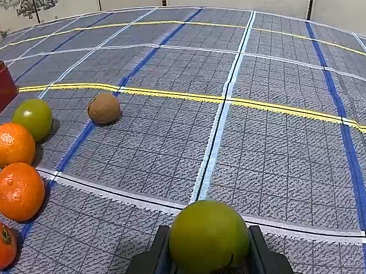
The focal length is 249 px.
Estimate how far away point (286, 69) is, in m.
0.25
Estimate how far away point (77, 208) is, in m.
0.14
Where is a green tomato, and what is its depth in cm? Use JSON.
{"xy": [208, 239], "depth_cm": 9.4}
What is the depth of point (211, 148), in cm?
17.2
